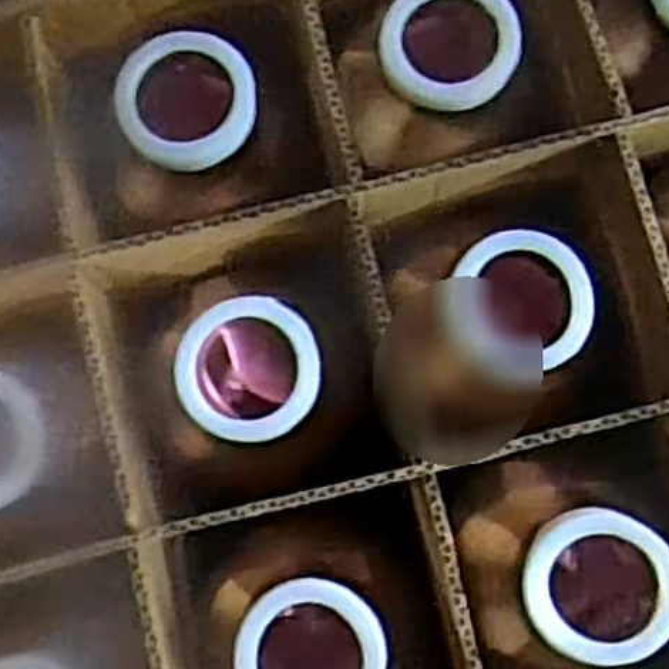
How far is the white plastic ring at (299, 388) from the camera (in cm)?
40.7
